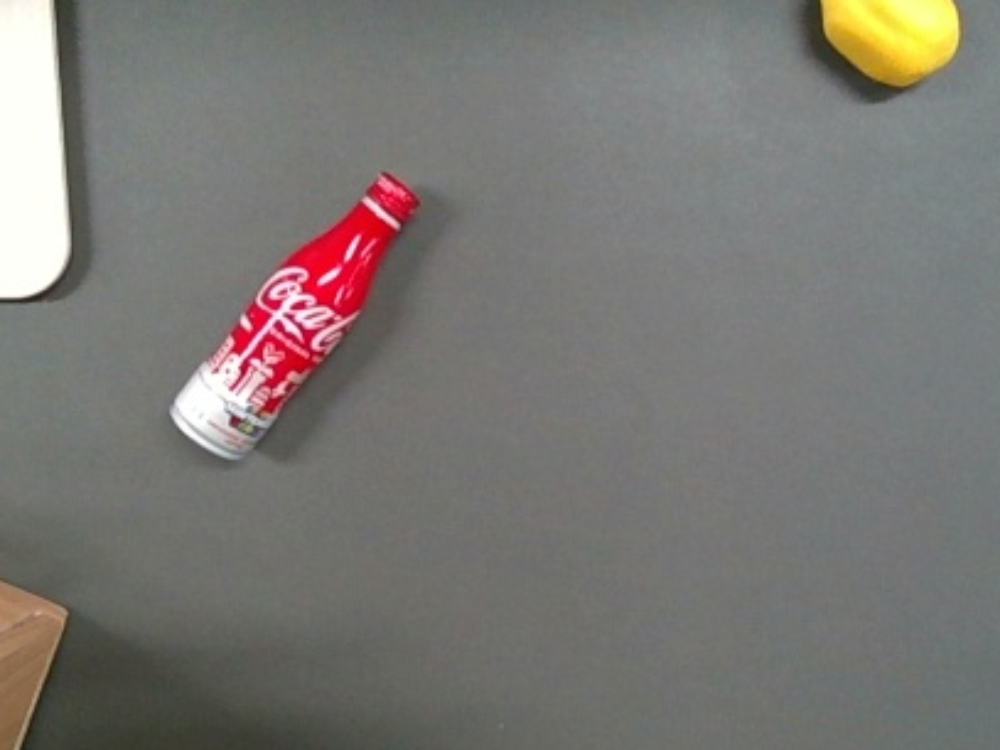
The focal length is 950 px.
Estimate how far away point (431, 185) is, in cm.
56.5
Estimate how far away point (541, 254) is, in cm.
57.1
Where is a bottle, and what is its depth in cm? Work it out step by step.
Position in the image: (303, 308)
Opposite edges: (197, 444), (404, 185)
Apparent span = sqrt((404 - 197)**2 + (444 - 185)**2) = 332 px
Real span ~ 18.8 cm
Depth = focal length * real span / apparent span = 950 * 18.8 / 332 = 53.8 cm
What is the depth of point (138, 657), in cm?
60.9
